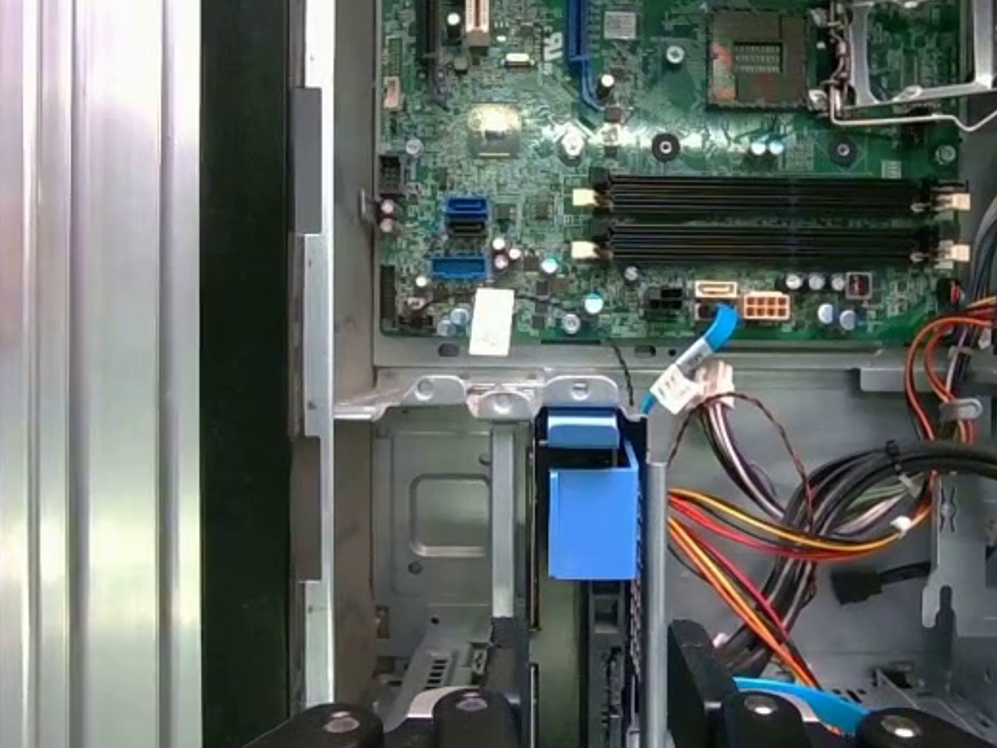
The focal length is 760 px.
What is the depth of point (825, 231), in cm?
31.1
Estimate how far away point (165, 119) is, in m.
0.332
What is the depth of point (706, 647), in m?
0.134
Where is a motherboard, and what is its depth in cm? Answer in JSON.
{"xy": [614, 146], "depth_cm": 31.4}
